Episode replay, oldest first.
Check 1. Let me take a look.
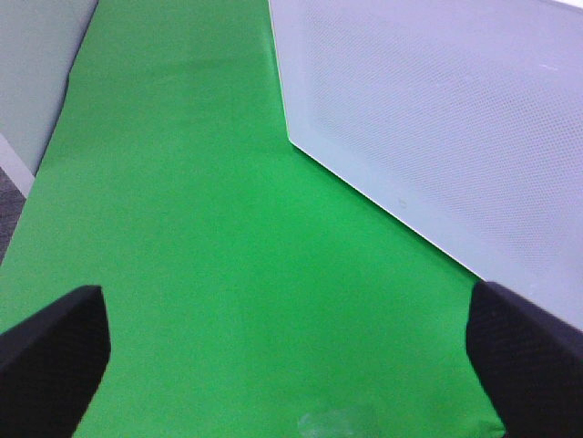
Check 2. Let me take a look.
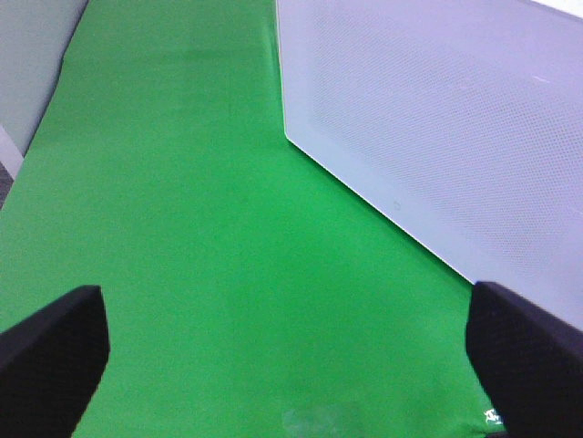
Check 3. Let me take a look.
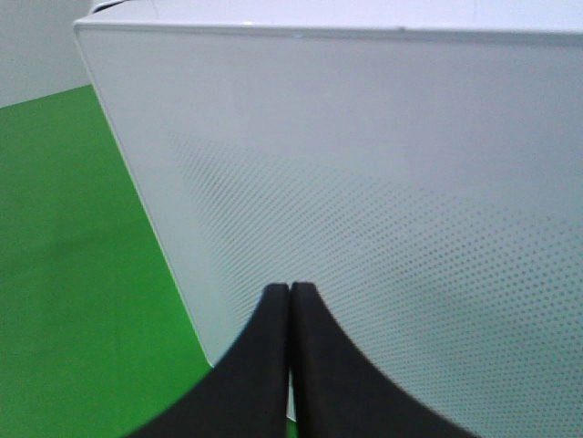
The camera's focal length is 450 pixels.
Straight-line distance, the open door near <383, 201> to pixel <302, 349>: 6.5 cm.
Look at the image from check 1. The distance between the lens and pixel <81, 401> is 10.6 cm.
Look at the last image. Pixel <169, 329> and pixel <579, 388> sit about 31.3 cm from each other.
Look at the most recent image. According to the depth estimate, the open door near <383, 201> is 13.9 cm from the camera.
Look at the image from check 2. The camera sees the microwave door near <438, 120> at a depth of 33.2 cm.
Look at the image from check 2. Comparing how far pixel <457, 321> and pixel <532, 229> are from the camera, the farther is pixel <457, 321>.
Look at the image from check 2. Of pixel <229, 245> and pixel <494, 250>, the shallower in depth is pixel <494, 250>.
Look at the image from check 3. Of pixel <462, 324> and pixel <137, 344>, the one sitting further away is pixel <137, 344>.
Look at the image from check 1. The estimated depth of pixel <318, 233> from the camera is 45.9 cm.
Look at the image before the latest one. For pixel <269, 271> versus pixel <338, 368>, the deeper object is pixel <269, 271>.
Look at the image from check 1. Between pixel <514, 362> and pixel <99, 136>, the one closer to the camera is pixel <514, 362>.
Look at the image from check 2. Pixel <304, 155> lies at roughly 52.8 cm from the camera.
